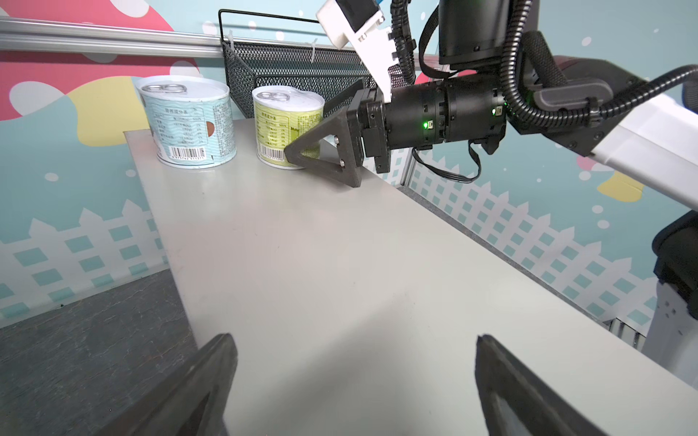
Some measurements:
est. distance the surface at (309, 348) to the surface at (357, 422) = 0.038 m
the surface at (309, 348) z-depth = 0.129 m
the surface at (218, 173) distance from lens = 0.242 m
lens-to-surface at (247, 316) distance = 0.137 m
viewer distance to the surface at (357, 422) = 0.108 m
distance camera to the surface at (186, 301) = 0.138 m
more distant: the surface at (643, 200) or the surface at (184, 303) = the surface at (643, 200)
